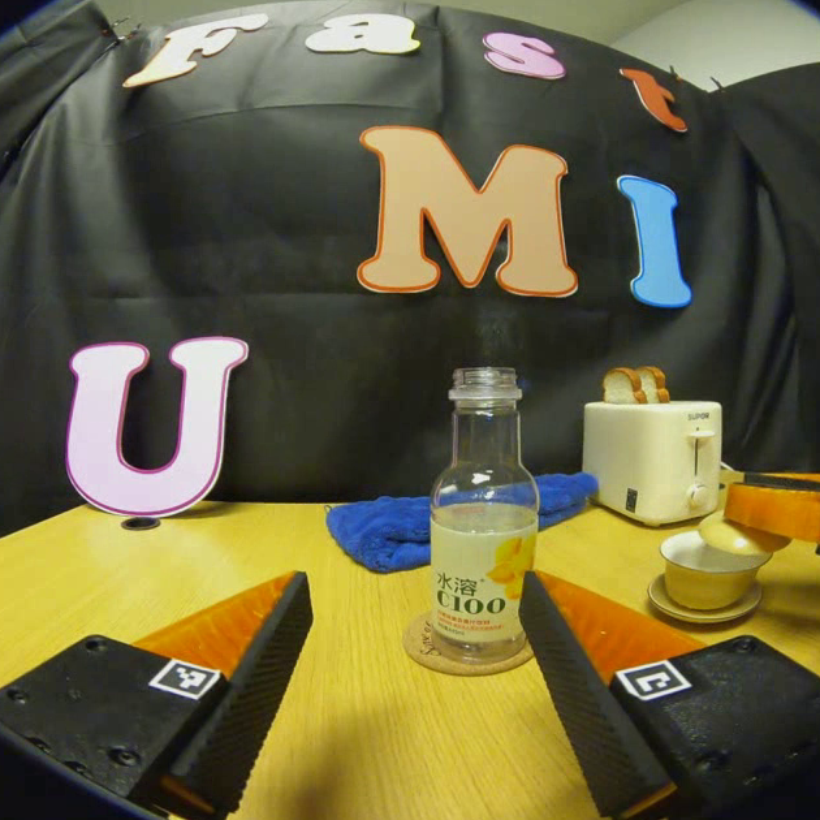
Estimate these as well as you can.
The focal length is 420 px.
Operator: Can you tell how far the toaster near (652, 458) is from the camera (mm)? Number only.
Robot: 411
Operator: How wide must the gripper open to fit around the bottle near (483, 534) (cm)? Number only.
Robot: 5.4
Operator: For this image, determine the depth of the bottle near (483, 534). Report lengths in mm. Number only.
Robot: 193
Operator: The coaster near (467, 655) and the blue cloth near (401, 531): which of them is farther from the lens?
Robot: blue cloth
